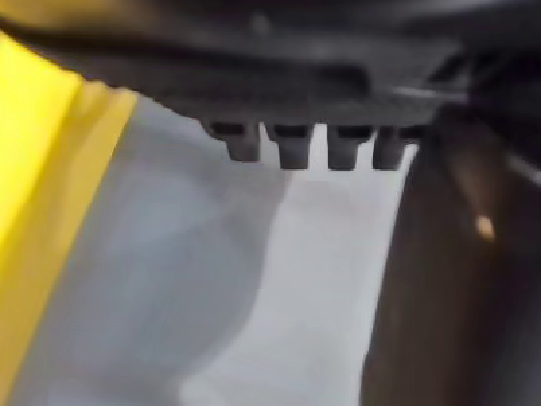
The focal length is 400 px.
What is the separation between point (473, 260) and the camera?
0.043m

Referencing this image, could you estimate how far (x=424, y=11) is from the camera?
41mm

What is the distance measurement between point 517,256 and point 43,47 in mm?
61

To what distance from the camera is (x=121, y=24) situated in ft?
0.158

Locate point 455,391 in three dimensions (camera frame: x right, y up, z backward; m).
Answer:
(0.023, -0.023, -0.047)

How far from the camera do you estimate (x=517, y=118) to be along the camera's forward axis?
0.150 ft

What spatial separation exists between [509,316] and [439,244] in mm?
12

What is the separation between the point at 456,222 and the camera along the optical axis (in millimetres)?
46

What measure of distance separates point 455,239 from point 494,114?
0.017 metres

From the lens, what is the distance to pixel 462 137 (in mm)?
47

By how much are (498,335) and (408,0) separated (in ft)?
0.123

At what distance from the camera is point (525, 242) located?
0.126 ft

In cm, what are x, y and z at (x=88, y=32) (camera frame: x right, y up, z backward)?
(-2.1, 2.0, -5.0)

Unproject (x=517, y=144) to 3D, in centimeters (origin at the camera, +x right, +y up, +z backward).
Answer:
(2.8, 0.7, -4.2)

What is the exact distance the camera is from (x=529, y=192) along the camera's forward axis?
3.8 centimetres

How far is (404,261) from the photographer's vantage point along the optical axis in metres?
0.059
